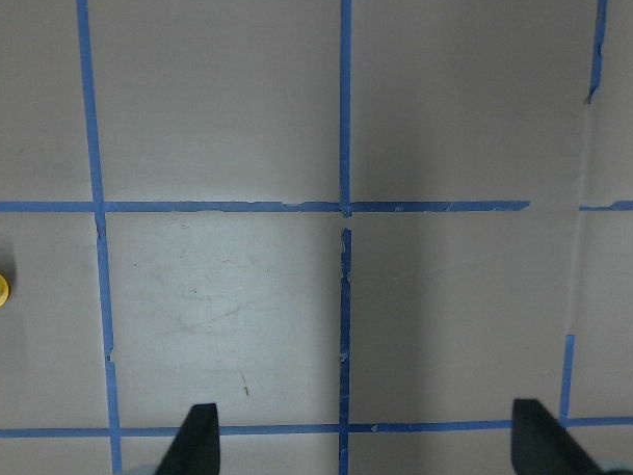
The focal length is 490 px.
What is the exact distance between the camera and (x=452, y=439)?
53.3 centimetres

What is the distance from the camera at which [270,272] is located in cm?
48.9

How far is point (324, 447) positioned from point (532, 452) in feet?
1.458

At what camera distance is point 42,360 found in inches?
19.68

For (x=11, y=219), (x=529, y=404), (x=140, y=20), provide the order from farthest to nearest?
(x=11, y=219), (x=140, y=20), (x=529, y=404)

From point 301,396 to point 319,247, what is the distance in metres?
0.163

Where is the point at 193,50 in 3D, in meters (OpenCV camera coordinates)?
(-0.111, -0.170, 0.443)

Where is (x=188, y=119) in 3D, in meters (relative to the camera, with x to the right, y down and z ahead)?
(-0.119, -0.111, 0.456)

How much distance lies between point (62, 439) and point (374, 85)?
0.482 m

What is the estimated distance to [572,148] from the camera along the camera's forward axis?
0.472 metres

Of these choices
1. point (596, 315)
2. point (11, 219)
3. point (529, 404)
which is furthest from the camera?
point (596, 315)

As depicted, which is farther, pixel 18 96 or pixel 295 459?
pixel 295 459

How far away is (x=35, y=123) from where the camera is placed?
453 mm

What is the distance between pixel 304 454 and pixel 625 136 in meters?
0.467

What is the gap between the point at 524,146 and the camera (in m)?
0.470

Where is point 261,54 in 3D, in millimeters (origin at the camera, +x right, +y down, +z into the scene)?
(-50, -168, 446)

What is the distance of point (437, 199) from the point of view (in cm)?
47.9

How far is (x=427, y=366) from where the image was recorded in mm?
515

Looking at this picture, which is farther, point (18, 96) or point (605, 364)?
point (605, 364)

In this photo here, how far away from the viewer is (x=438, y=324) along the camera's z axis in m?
0.506

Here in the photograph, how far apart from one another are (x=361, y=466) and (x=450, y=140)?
36.2 centimetres

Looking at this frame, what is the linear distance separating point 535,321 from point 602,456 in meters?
0.191

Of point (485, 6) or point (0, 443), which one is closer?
point (485, 6)
